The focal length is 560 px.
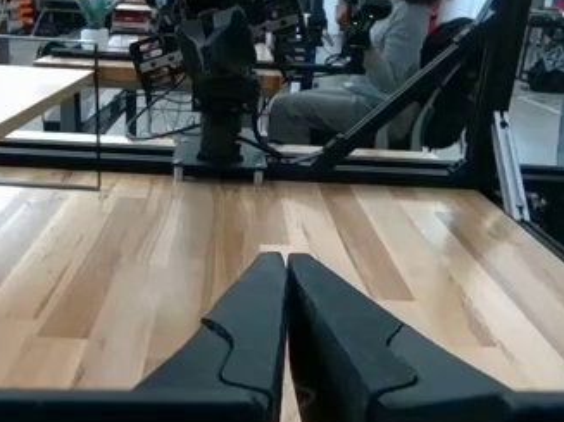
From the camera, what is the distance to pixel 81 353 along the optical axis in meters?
0.381

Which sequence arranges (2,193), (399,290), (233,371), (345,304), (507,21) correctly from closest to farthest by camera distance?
(233,371), (345,304), (399,290), (2,193), (507,21)

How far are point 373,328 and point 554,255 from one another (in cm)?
59.7

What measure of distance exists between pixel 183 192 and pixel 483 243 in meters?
0.351

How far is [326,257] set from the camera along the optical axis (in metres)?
0.559

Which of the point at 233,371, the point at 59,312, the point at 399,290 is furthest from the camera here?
the point at 399,290

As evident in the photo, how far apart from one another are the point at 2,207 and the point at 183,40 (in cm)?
27.2

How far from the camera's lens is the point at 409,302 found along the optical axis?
490mm

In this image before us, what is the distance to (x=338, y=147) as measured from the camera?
2.490ft

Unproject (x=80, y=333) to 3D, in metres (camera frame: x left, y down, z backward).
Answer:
(0.148, 0.089, -0.402)

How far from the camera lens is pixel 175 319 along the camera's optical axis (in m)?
0.433

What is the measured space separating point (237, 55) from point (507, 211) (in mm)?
387

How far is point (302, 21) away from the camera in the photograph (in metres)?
0.570

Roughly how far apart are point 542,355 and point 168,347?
277 mm

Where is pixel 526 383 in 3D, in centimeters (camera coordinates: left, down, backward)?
(-16.8, 11.8, -40.1)

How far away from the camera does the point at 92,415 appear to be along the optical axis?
3.4 centimetres

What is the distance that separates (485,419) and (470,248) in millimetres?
594

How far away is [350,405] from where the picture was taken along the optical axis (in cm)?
6.9

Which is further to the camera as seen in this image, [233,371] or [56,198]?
[56,198]

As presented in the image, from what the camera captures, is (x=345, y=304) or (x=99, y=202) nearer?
(x=345, y=304)

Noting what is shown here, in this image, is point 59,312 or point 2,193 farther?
point 2,193

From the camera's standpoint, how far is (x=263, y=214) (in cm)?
64.5

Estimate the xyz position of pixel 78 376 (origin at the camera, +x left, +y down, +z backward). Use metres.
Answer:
(0.133, 0.108, -0.360)
